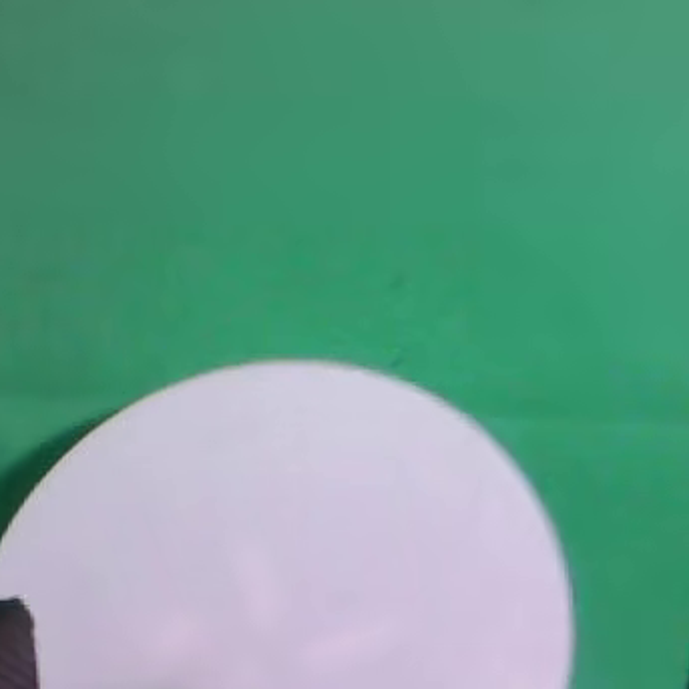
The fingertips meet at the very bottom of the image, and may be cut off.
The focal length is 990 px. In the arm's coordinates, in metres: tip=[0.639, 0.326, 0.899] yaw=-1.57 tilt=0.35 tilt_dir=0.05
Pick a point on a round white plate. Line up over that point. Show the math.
Round white plate: at (282, 631)
Spot straight below the gripper: (371, 567)
Offset right in the picture: about -0.017 m
Offset up in the picture: about -0.013 m
Picture right, in the arm's axes = (cos(yaw), sin(yaw)) = (cos(-1.57), sin(-1.57)) = (0.001, -1.000)
Picture up, in the arm's axes = (-sin(yaw), cos(yaw)) = (1.000, 0.001)
Move = offset right * picture right + offset up * picture up = -0.017 * (0.001, -1.000) + (-0.013) * (1.000, 0.001) = (-0.013, 0.017) m
Goal = tip + move = (0.639, 0.326) + (-0.013, 0.017) = (0.626, 0.343) m
Length of the move = sqrt((-0.013)^2 + 0.017^2) = 0.021 m
Lined up to begin with (within 0.02 m)? 0.021 >= 0.02, so no
